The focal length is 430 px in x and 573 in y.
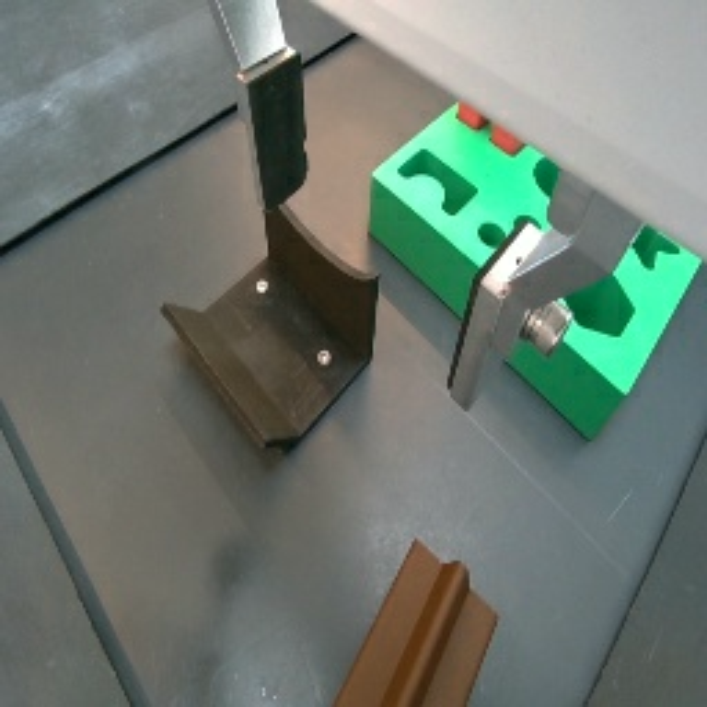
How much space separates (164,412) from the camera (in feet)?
1.04

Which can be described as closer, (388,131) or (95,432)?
(95,432)

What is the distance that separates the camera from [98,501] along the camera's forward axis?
0.944ft

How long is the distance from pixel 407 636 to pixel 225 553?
0.398 feet

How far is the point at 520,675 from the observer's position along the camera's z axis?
24.8 centimetres

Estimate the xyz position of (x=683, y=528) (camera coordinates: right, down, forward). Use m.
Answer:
(0.216, 0.084, 0.273)

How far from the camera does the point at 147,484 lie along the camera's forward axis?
0.29m

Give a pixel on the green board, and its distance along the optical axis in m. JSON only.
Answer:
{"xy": [443, 230], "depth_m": 0.338}

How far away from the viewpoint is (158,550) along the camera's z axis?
274mm

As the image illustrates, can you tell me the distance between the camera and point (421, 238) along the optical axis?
355 millimetres

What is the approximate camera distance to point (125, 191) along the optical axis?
42.5cm

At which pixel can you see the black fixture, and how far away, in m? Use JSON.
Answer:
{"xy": [277, 332], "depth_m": 0.344}

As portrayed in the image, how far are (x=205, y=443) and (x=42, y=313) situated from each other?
0.18 metres

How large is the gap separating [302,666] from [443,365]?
189 mm

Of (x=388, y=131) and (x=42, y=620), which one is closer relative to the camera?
(x=42, y=620)

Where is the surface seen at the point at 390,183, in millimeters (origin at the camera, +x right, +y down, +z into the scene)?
(38, -107, 362)

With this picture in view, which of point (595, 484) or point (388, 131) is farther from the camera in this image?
point (388, 131)

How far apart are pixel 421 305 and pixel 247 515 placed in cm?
19.0

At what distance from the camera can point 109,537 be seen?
27.7 centimetres
